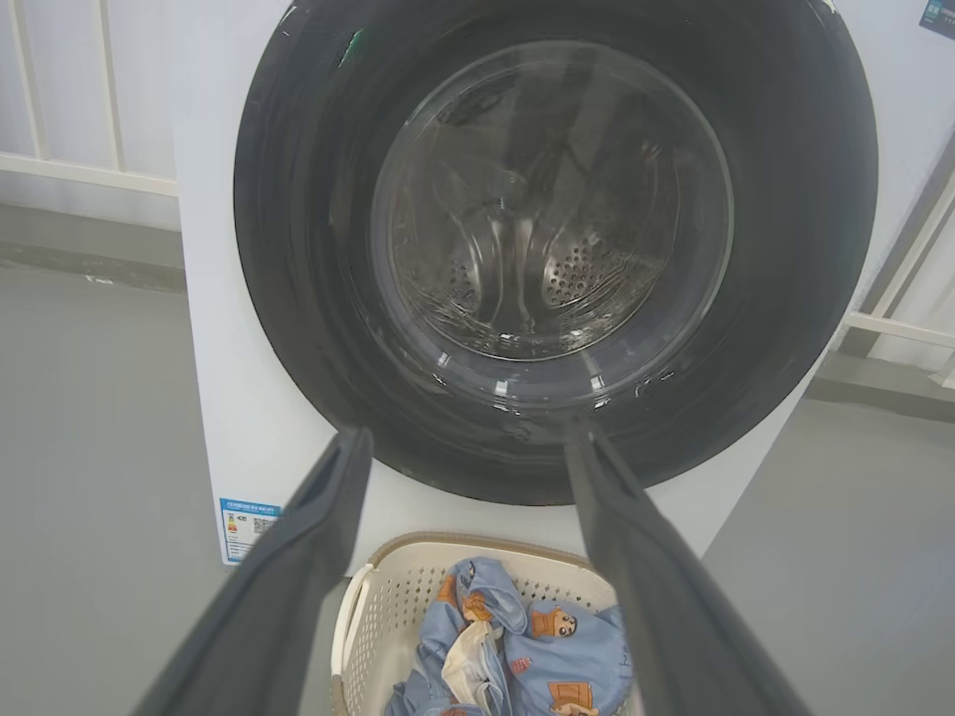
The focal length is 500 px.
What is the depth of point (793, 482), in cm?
96.2
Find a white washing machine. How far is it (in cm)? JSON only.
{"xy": [245, 419], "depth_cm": 47.3}
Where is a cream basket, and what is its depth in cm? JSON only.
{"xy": [387, 606], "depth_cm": 52.3}
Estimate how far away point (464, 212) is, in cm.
42.6
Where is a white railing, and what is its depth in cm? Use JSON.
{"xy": [29, 166], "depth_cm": 105.9}
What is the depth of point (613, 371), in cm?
48.3
